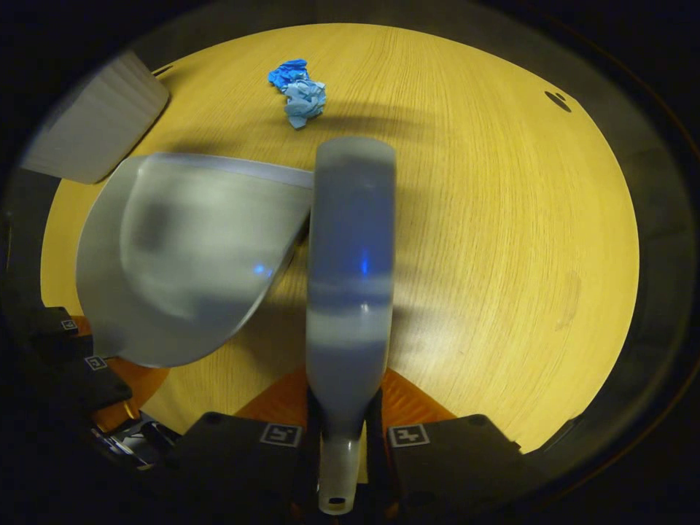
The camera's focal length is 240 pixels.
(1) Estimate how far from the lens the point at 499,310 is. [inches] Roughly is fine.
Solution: Approximately 5 in.
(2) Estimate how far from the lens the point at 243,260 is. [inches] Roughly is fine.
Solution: Approximately 5 in.
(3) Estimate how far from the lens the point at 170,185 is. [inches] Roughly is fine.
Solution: Approximately 6 in.
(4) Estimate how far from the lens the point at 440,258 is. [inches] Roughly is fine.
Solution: Approximately 5 in.
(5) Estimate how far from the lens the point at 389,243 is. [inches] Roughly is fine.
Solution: Approximately 4 in.
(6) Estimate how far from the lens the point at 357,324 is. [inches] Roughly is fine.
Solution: Approximately 3 in.
